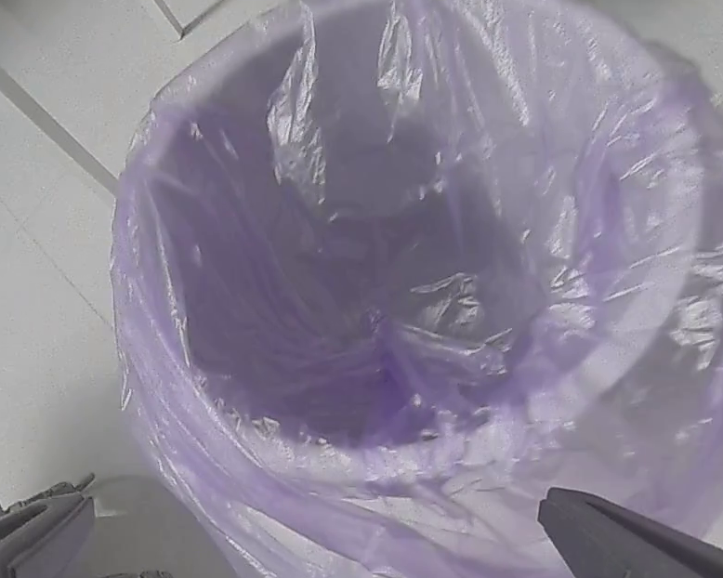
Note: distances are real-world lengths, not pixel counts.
distance between pixel (x=583, y=19) and pixel (x=34, y=455):
599 mm
pixel (x=233, y=180) depth:
219 mm
pixel (x=38, y=319) z-depth:
531 mm
true distance pixel (x=70, y=400) to pixel (x=38, y=319):
147 mm
pixel (x=641, y=6) / pixel (x=233, y=180) distance:
525 mm
pixel (x=70, y=400) camera range:
457 mm
lens-to-pixel (x=641, y=6) distance:
458 mm
